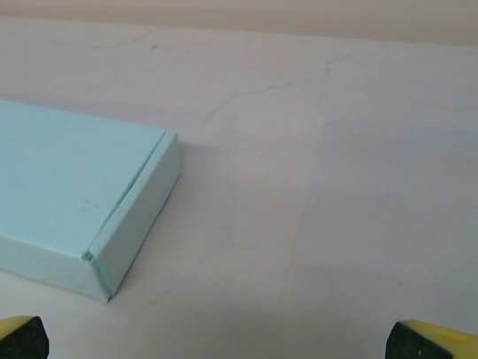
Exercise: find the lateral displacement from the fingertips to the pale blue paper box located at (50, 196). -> Left by 8.9 centimetres
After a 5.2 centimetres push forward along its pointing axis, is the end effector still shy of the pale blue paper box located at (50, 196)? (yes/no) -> Yes
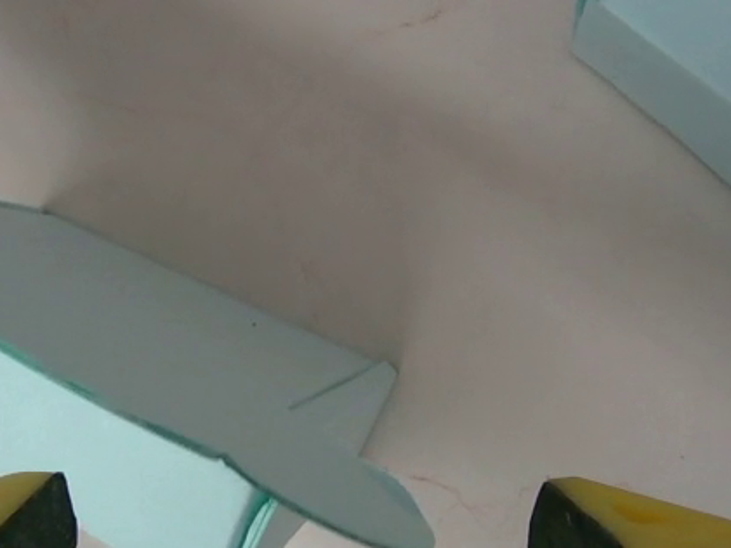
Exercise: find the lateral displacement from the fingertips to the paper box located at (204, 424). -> Left by 1.6 centimetres
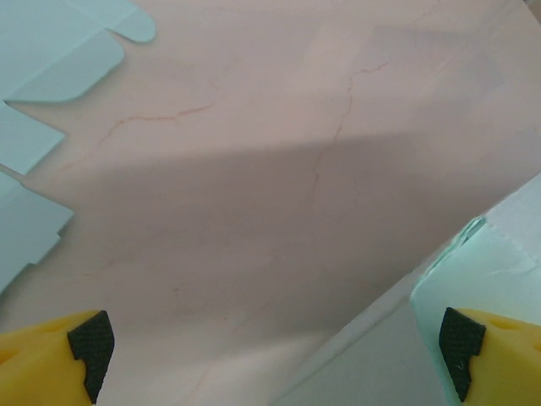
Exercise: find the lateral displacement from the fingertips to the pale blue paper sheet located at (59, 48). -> Left by 16.2 centimetres
